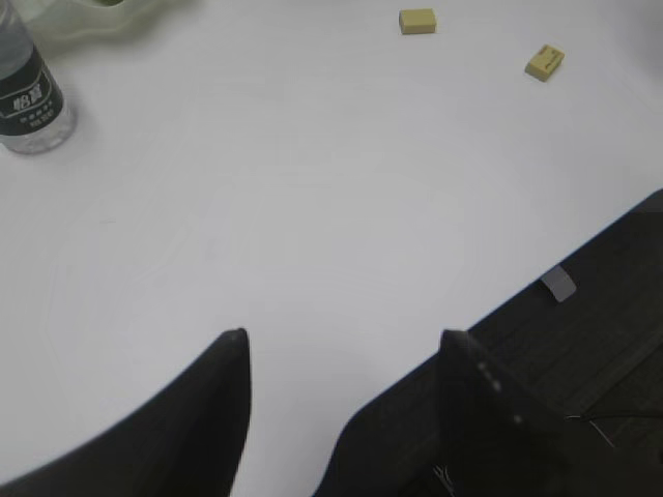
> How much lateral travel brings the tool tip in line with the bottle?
left: 21.8 cm
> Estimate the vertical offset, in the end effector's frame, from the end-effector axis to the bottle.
up: 1.3 cm
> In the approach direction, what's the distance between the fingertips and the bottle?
27.7 cm
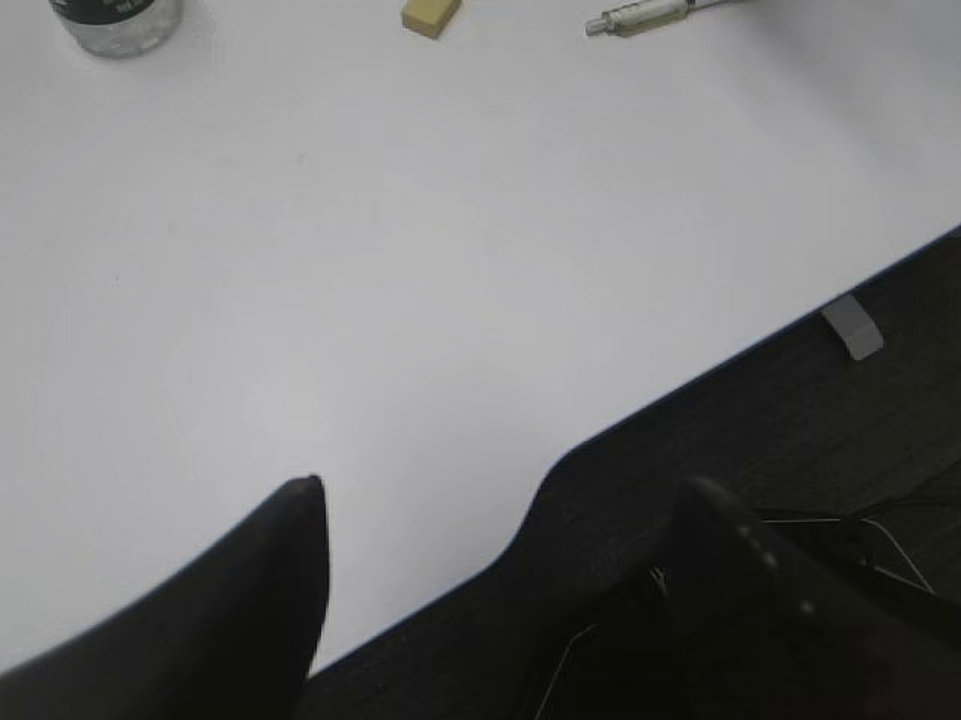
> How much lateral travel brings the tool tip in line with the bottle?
left: 19.1 cm
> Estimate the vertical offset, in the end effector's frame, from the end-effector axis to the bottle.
up: 8.1 cm
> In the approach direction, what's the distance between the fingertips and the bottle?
30.5 cm
